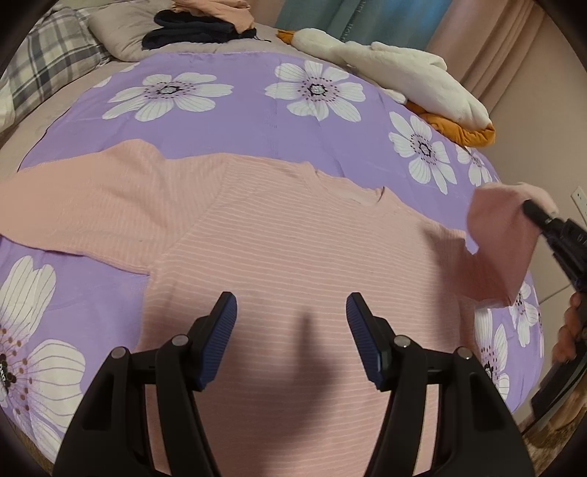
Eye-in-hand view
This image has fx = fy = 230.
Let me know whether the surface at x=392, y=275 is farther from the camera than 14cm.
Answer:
yes
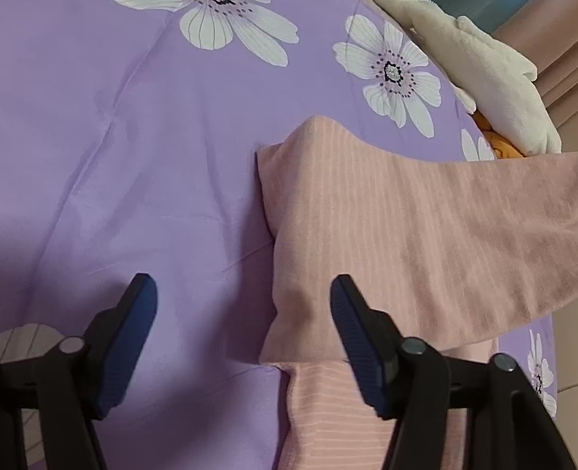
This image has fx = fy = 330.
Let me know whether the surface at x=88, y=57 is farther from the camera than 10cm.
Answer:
yes
